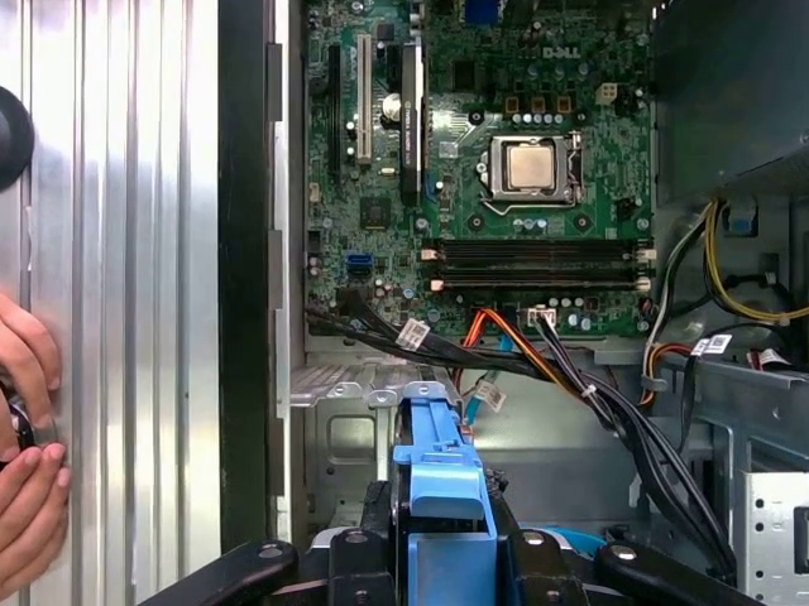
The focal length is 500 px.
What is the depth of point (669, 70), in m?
0.343
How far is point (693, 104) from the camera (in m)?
0.316
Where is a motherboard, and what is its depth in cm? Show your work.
Location: (478, 129)
Opposite edges: (309, 169), (650, 169)
Apparent size = 650 - 309 = 341 px
Actual size: about 24.1 cm
Depth = focal length * actual size / apparent size = 500 * 24.1 / 341 = 35.3 cm
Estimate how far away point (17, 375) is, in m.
0.338
